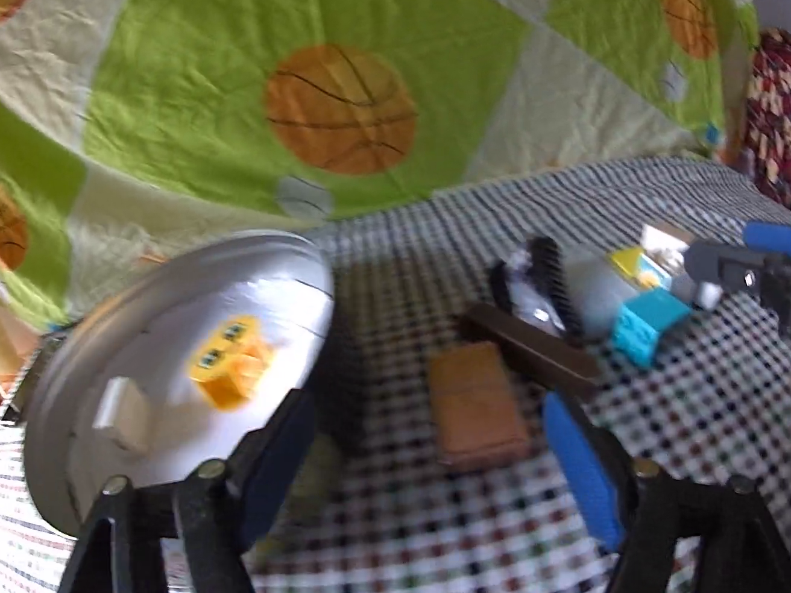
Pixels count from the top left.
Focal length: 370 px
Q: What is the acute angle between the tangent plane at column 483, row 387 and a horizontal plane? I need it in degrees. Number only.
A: 3
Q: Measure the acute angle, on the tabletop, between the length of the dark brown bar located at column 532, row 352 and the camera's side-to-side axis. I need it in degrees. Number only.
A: 50
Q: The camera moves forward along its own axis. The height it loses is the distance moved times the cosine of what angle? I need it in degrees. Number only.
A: 55
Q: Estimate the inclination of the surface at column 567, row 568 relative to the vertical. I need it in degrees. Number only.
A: 90
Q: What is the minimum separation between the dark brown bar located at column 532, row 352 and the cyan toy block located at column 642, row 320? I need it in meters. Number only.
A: 0.034
